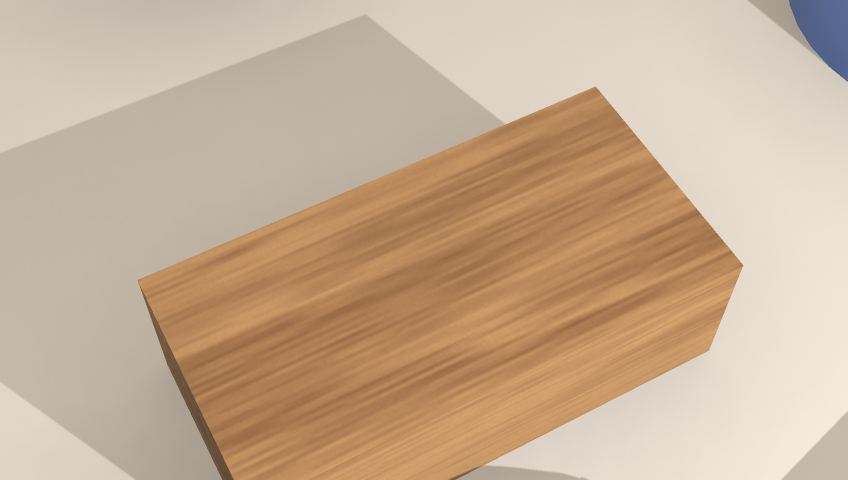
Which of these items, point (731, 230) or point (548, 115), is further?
point (731, 230)

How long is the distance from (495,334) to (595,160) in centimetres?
4.6

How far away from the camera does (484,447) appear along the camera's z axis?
236 mm

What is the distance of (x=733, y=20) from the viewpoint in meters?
0.32

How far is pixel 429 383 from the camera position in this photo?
21.7 cm

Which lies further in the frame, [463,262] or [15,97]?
[15,97]

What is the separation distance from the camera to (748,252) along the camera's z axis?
0.27m

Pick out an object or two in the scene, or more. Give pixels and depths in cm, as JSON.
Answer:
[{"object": "block", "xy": [445, 306], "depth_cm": 22.6}]

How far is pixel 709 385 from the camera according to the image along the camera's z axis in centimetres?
25.4

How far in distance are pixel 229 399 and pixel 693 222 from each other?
9.6cm

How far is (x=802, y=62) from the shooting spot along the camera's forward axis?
1.005 feet

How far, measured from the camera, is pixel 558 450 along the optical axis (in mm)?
246

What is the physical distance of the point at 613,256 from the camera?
0.762 feet

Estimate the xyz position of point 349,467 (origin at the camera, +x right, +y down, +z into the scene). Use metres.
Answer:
(-0.013, 0.040, 0.211)

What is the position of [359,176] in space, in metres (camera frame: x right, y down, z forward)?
(-0.015, -0.015, 0.285)

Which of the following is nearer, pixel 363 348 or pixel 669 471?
pixel 363 348

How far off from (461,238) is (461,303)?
0.049 feet

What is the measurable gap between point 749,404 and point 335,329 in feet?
0.30
